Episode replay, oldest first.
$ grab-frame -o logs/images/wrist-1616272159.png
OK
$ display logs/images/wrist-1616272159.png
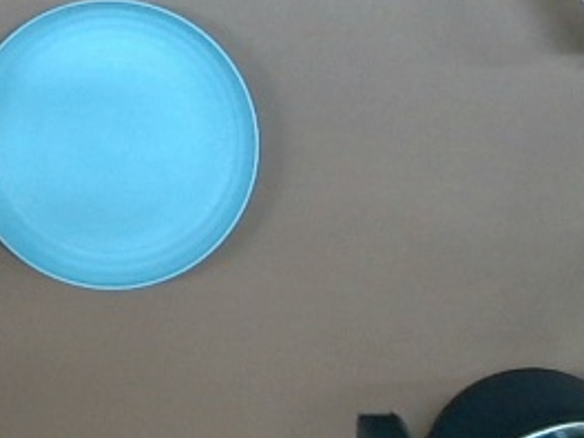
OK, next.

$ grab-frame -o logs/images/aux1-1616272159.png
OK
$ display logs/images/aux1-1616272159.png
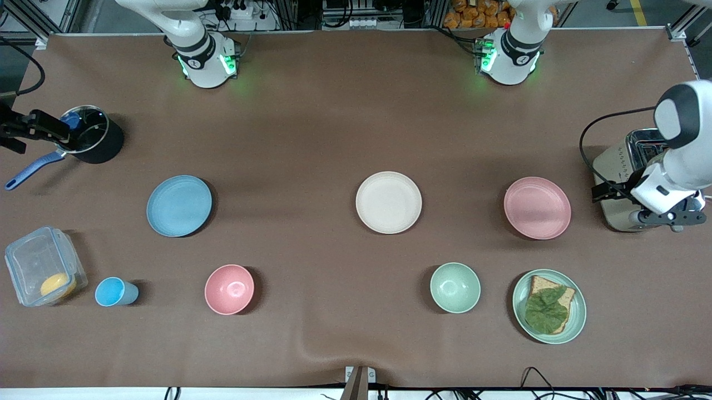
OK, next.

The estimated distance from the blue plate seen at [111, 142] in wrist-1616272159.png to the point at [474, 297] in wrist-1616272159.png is 28.6 cm.
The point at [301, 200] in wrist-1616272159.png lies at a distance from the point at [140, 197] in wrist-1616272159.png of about 11.5 cm.
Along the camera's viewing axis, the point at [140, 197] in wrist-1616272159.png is 59.7 cm out.
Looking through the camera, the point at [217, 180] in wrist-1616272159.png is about 59.8 cm away.
